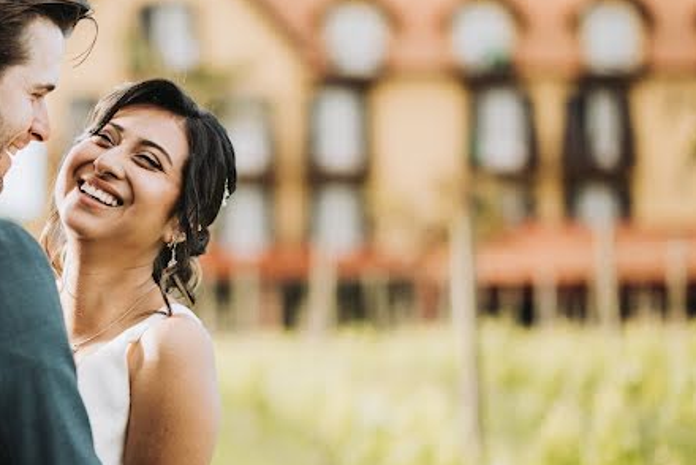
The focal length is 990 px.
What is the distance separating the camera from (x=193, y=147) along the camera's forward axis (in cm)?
200

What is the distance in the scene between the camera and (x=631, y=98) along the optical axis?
31352 mm

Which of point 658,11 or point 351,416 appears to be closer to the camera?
point 351,416

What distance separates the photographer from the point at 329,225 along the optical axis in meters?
29.8

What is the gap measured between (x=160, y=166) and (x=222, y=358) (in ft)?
44.3

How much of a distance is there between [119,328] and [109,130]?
411 mm

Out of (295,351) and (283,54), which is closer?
(295,351)

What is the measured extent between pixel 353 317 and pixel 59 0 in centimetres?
2746

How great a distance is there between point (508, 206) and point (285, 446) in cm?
2011

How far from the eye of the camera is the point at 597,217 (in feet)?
102

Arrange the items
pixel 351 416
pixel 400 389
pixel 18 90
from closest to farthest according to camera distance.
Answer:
1. pixel 18 90
2. pixel 351 416
3. pixel 400 389

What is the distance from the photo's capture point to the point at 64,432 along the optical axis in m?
1.28

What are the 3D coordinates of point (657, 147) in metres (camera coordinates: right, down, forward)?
(9.17, -2.54, 31.48)

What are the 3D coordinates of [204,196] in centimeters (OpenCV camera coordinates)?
(-29, -7, 201)

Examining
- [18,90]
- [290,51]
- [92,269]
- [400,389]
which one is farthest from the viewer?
[290,51]

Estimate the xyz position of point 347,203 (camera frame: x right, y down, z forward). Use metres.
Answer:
(-0.06, -0.88, 29.94)

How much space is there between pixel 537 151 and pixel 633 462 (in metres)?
26.6

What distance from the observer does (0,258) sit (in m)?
1.29

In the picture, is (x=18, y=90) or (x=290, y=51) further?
(x=290, y=51)

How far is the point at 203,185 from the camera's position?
200 centimetres

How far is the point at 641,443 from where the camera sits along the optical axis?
6305 mm

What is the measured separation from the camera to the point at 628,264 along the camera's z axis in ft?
81.3

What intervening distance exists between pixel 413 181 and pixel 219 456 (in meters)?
19.3
